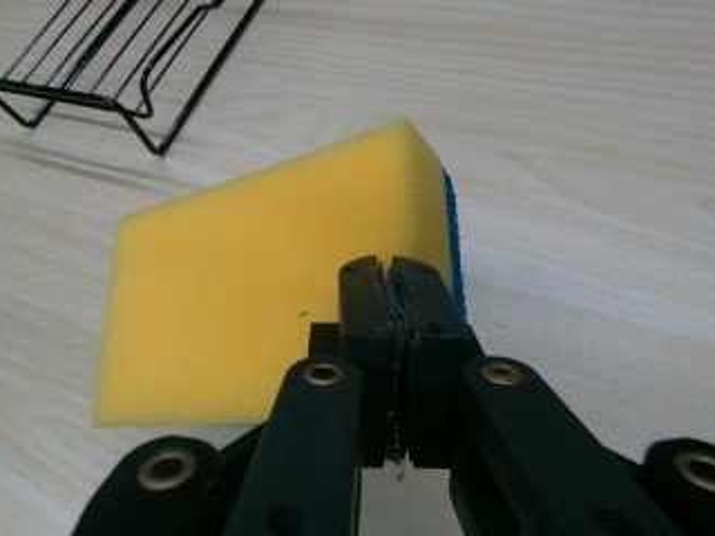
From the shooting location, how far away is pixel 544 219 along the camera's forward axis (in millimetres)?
219

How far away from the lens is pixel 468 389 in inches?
2.72

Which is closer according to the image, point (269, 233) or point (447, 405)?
point (447, 405)

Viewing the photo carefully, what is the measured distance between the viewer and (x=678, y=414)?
176mm

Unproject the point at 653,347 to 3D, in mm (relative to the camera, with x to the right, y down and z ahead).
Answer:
(112, 30, 187)

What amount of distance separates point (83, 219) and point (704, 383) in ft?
0.977

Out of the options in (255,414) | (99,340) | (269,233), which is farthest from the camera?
(99,340)

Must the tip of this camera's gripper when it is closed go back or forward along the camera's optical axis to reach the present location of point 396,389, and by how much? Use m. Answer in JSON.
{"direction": "back", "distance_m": 0.032}

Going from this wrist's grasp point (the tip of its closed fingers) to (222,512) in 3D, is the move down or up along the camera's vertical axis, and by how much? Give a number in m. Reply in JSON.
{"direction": "down", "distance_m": 0.022}

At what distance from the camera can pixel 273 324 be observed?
0.133m

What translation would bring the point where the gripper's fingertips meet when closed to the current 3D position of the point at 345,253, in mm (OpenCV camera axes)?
(-8, -10, 17)

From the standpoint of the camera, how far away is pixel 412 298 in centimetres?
8.7

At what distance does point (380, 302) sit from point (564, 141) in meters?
0.190

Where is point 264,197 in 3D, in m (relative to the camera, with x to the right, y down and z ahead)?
(-0.031, -0.023, 0.161)

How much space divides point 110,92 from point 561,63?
275 millimetres

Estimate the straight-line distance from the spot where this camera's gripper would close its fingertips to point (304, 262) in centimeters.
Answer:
3.2

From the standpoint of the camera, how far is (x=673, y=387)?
0.590ft

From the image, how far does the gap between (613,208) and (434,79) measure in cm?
11.8

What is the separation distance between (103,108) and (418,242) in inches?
8.20

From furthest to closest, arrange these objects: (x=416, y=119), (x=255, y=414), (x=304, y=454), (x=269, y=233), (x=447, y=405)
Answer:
1. (x=416, y=119)
2. (x=269, y=233)
3. (x=255, y=414)
4. (x=447, y=405)
5. (x=304, y=454)

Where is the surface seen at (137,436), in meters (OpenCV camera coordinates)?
(-0.093, 0.072, 0.202)

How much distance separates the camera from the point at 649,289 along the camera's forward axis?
198 mm

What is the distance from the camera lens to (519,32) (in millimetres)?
276

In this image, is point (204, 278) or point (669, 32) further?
point (669, 32)

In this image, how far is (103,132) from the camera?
11.54 inches

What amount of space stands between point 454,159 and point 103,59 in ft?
0.842

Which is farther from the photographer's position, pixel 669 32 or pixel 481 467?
pixel 669 32
